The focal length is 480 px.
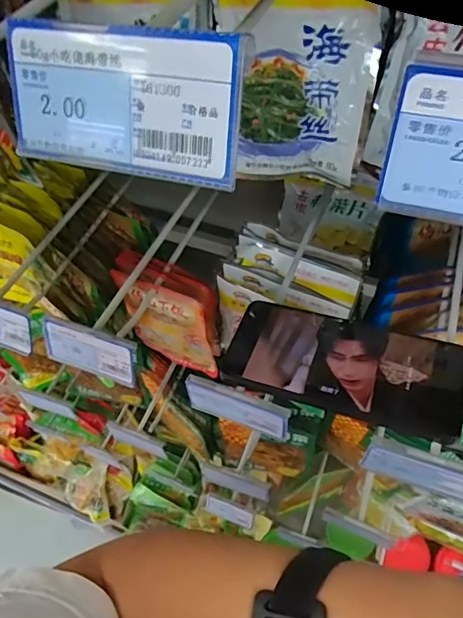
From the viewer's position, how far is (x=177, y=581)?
0.832ft

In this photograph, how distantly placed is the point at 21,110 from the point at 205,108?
0.215 feet

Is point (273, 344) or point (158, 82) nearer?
point (158, 82)

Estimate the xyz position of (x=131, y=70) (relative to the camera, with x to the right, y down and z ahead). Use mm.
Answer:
(-29, -70, 143)

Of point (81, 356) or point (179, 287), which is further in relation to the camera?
point (179, 287)

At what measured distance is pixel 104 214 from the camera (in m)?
0.54

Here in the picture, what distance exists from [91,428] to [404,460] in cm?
78.4

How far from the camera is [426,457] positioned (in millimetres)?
302

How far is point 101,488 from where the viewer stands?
3.590 feet

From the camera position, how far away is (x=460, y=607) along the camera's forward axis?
0.657 ft

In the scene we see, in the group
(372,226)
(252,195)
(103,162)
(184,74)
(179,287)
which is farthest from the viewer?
(252,195)

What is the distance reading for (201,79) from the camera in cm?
13.5

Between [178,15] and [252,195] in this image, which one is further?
[252,195]

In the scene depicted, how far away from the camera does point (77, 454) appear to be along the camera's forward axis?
998 mm

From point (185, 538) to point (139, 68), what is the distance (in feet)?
0.79

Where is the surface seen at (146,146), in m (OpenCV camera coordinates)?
(-0.026, -0.050, 0.150)

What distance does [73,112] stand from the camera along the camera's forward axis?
0.15 meters

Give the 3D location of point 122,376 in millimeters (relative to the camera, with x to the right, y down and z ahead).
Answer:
(-87, 53, 383)

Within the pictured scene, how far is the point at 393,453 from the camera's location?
311mm

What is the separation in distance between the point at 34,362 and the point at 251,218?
482mm

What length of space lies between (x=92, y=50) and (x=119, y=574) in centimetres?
25.4

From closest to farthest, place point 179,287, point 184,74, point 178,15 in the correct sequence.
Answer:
point 184,74 → point 178,15 → point 179,287

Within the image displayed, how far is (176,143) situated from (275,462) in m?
0.65
